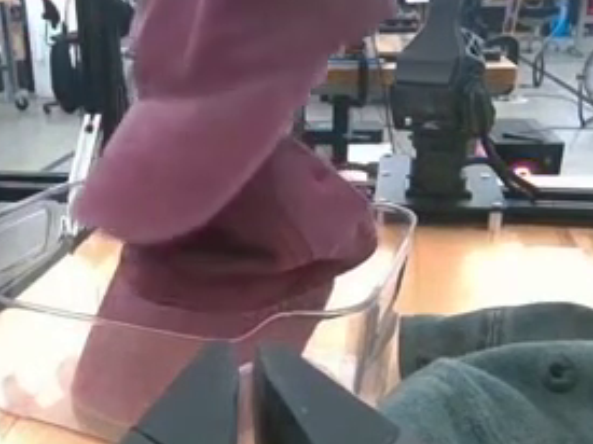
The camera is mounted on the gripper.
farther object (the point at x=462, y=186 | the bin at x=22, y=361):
point at x=462, y=186
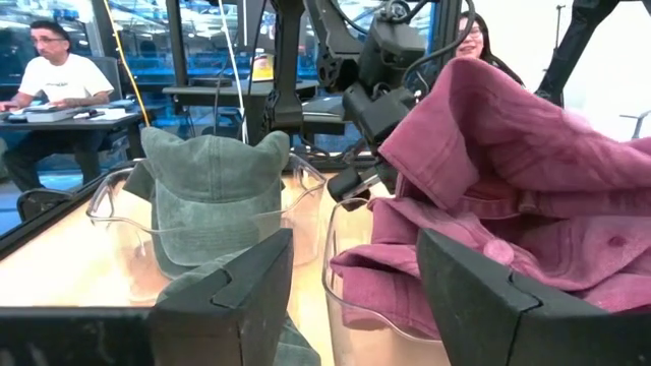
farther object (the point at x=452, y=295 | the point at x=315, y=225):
point at x=315, y=225
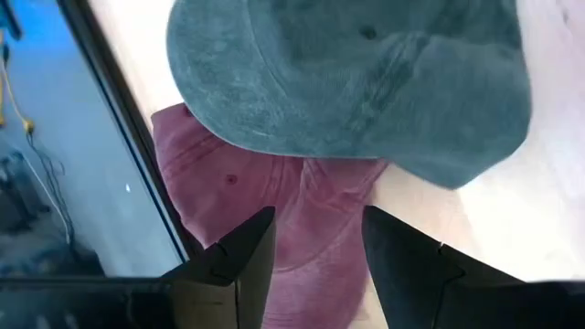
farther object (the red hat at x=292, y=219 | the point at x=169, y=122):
point at x=169, y=122
